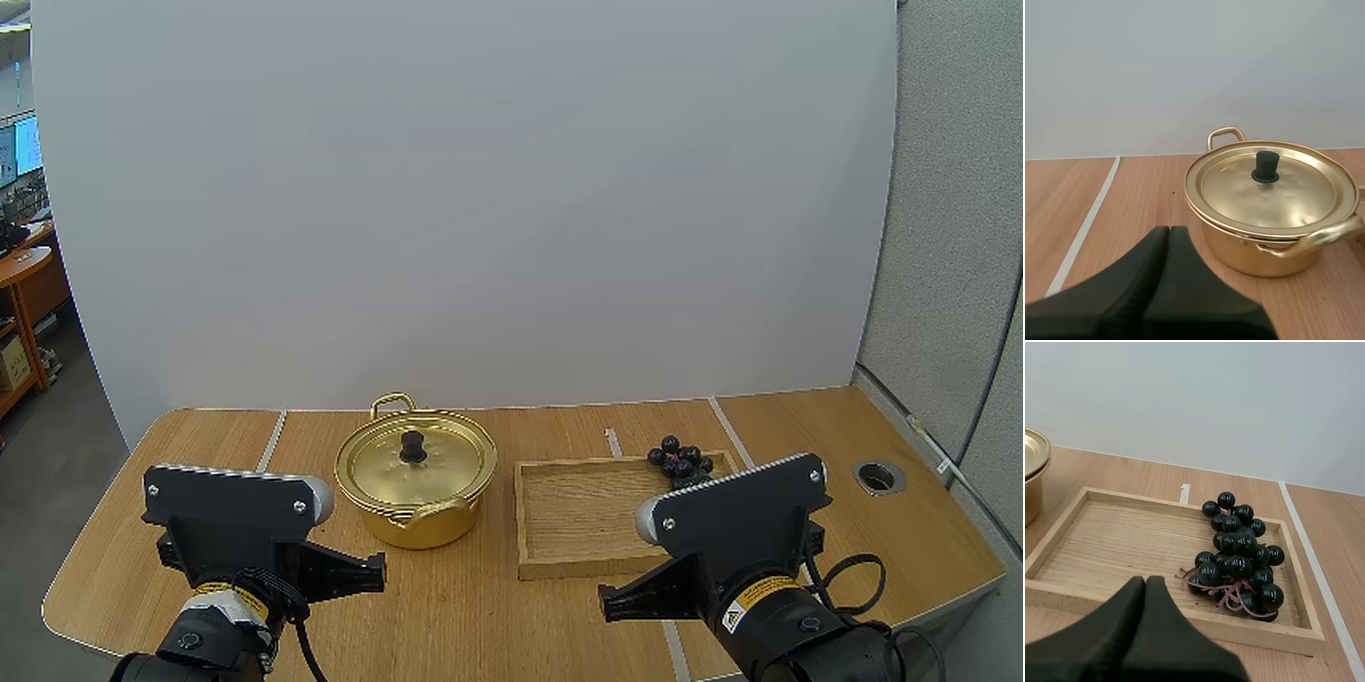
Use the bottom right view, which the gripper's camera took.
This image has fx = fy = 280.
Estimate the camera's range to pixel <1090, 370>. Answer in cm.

40.2

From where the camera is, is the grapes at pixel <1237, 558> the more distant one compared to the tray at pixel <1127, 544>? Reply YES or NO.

NO

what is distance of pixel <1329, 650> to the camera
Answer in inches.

9.6

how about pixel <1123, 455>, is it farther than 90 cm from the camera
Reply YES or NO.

NO

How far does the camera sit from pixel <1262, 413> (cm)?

42.8

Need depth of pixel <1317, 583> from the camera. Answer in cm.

30.9

